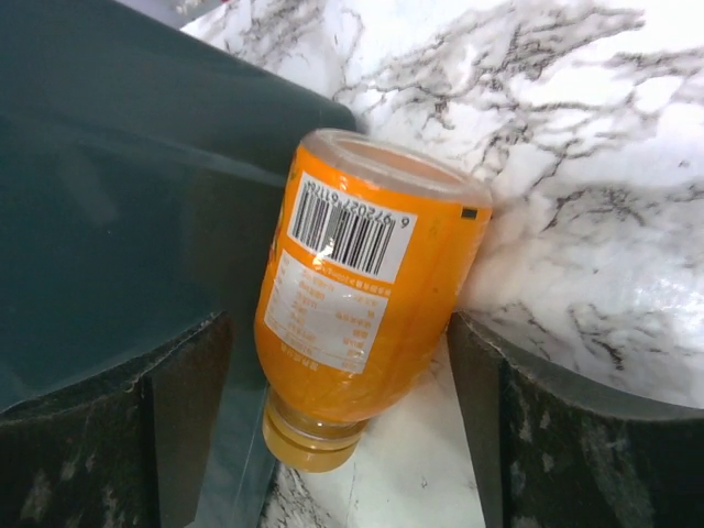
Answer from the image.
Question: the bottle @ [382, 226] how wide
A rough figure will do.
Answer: 6 centimeters

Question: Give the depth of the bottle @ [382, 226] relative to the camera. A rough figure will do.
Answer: Maybe 11 centimeters.

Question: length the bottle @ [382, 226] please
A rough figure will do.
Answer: I make the bottle @ [382, 226] about 12 centimeters.

